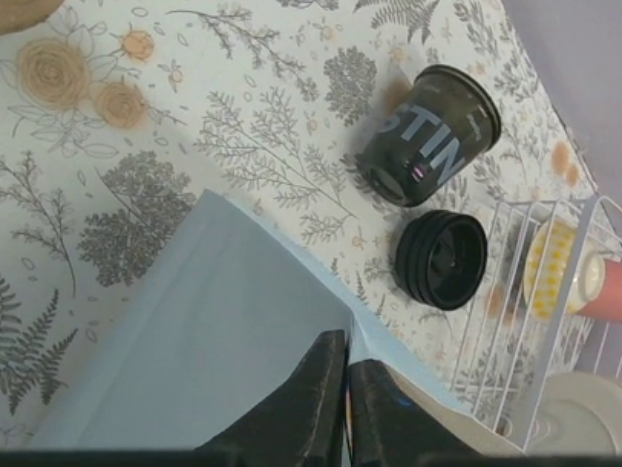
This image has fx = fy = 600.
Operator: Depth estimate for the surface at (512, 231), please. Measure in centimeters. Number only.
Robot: 67.3
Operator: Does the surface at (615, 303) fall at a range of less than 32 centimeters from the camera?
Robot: no
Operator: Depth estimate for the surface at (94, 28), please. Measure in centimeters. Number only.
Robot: 37.2
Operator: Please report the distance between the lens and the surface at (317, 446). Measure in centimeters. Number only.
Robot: 8.0
